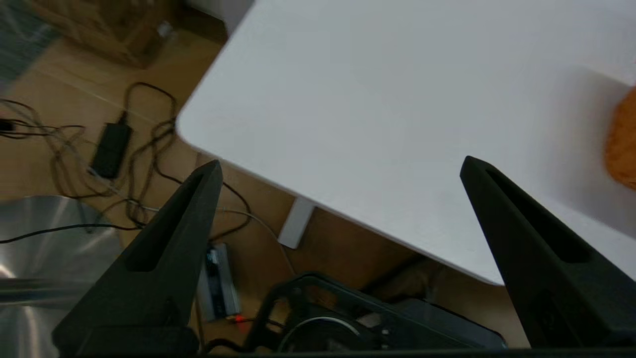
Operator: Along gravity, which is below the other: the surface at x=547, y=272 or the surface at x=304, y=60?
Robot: surface at x=304, y=60
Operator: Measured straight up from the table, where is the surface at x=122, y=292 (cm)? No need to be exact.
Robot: 26
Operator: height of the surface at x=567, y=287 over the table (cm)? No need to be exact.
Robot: 27
